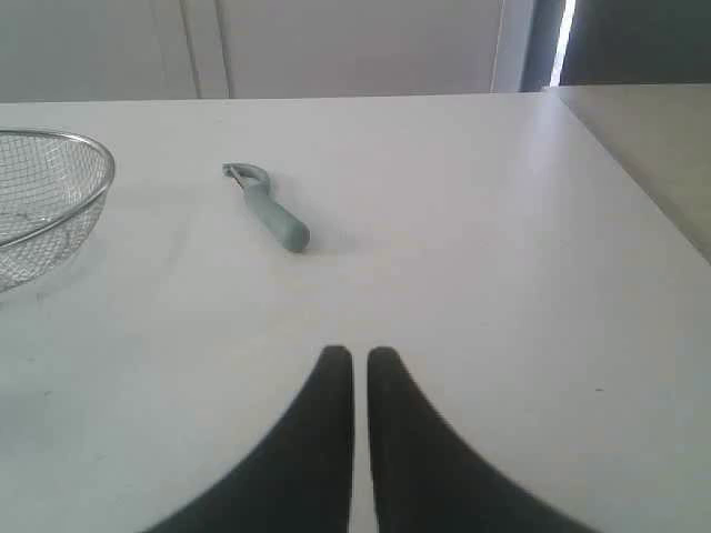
Operator: quick check: the surface at column 463, row 107 or the surface at column 497, row 221 closer to cam?
Robot: In this photo, of the surface at column 463, row 107 and the surface at column 497, row 221, the one closer to the camera is the surface at column 497, row 221.
Operator: Kindly provide the distance between the surface at column 687, row 415 and the surface at column 452, row 119. Give it in millimetres.
Robot: From the surface at column 687, row 415 to the surface at column 452, row 119 it is 416 millimetres.
Operator: Answer this for the image: the surface at column 271, row 456 closer to the camera than the surface at column 26, row 34? Answer yes or no.
Robot: yes
Operator: Is the camera closer to the surface at column 452, row 119 than to the surface at column 687, row 415? Answer yes or no.
Robot: no
Operator: Tell me the distance from the camera to the surface at column 144, row 500. Give it in millimetres.
Robot: The surface at column 144, row 500 lies at roughly 261 millimetres from the camera.
Operator: What is the direct line distance between the surface at column 497, row 221 and the surface at column 271, row 456? Give it in millimetres.
Robot: Going straight from the surface at column 497, row 221 to the surface at column 271, row 456 covers 407 millimetres.
